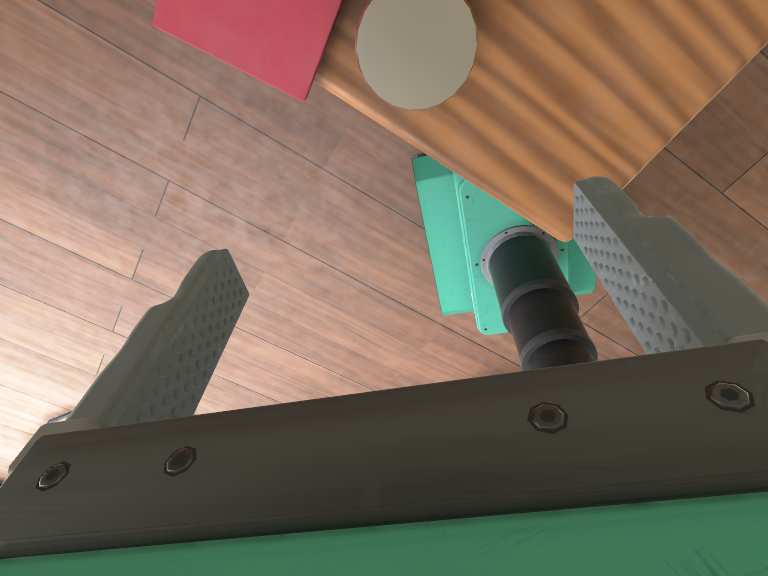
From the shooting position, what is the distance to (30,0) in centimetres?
111.7

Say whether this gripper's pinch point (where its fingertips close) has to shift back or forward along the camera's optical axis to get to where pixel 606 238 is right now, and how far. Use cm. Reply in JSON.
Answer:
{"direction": "back", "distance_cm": 3.7}

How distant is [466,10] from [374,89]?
0.301 feet

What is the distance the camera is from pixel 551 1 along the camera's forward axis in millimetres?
448

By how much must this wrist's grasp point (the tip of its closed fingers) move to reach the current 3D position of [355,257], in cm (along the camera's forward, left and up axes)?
(134.6, 9.6, 8.4)

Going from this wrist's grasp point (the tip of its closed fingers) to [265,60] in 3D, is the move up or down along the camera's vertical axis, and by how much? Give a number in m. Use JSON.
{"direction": "up", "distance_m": 0.215}

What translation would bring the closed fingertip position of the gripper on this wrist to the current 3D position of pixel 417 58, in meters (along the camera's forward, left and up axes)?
(0.225, -0.023, 0.172)

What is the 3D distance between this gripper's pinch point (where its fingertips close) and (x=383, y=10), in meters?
0.287

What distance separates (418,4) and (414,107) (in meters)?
0.076

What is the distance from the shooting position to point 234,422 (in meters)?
0.069

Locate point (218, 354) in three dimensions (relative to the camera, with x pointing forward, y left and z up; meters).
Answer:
(0.137, 0.049, -0.020)

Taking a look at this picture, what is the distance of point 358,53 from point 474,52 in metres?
0.093

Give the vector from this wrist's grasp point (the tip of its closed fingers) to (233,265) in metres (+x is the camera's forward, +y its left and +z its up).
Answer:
(0.005, 0.055, -0.007)

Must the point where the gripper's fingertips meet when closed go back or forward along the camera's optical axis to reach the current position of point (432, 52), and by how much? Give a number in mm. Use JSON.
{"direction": "forward", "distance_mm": 222}

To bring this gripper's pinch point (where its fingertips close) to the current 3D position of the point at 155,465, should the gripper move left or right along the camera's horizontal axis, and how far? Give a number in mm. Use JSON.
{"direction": "left", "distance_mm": 37}

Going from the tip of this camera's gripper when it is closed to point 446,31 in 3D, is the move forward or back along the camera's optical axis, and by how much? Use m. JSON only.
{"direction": "forward", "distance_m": 0.213}

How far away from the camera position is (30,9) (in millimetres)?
1128

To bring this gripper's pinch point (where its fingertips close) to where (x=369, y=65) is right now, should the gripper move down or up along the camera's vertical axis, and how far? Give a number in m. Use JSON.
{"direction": "up", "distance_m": 0.168}

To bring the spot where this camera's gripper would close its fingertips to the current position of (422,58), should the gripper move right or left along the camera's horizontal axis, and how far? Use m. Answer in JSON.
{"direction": "right", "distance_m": 0.027}

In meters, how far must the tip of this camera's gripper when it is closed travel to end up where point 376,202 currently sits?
1.257
